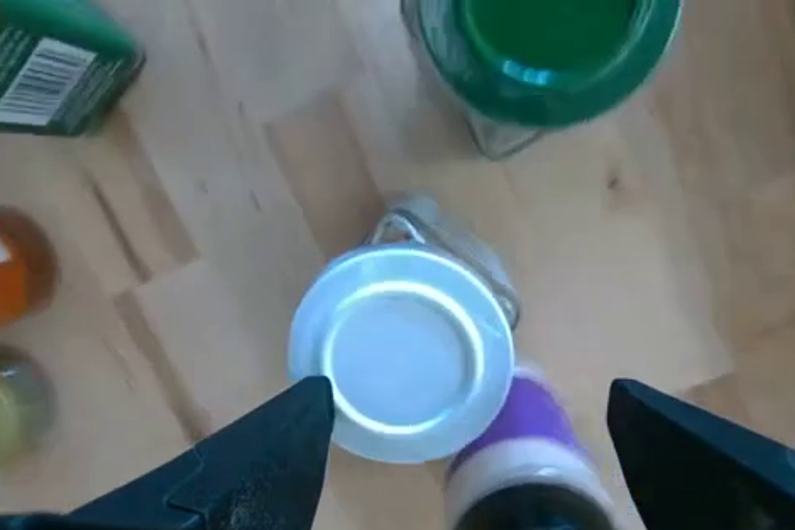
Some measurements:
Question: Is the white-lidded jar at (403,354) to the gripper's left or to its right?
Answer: left

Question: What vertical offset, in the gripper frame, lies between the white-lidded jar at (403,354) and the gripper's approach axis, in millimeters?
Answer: up 9

